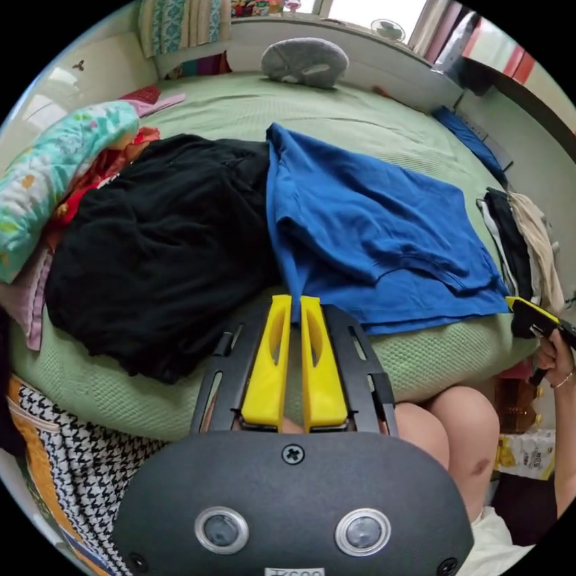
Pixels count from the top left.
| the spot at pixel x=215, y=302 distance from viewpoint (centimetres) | 21.7 |
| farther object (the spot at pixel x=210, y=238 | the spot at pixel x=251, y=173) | spot at pixel x=251, y=173 |
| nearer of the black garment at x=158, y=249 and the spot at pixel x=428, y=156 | black garment at x=158, y=249 |
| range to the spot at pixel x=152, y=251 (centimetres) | 21.8 |
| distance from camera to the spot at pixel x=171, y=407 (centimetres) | 20.8 |
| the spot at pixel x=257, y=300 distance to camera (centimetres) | 25.6 |
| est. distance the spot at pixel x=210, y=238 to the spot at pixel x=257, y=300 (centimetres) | 10.2 |
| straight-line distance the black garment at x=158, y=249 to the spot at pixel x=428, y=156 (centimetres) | 85.3 |
